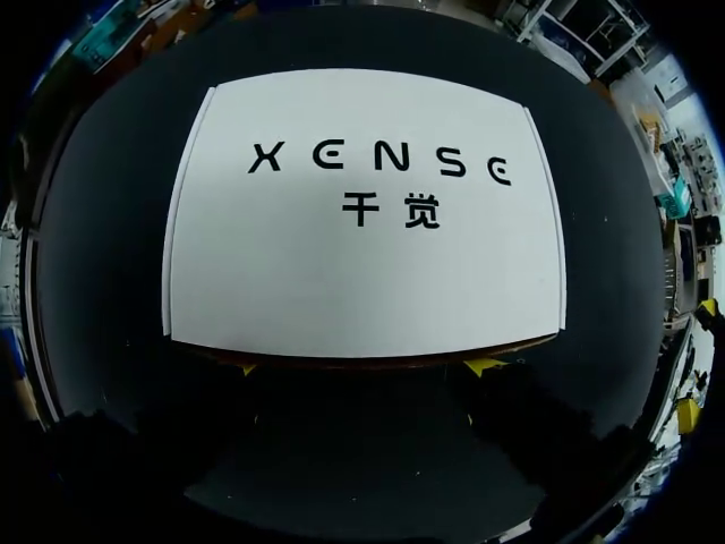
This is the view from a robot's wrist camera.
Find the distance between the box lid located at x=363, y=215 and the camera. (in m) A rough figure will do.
Approximately 0.08 m.
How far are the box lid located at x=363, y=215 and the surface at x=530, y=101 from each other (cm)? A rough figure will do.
Close to 24 cm.
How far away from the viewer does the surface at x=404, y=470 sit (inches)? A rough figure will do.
Maybe 5 in.
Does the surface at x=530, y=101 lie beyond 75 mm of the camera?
yes
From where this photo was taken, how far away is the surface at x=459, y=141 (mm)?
It's about 87 mm away.
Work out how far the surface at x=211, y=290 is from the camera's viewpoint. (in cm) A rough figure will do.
It's roughly 7 cm from the lens.
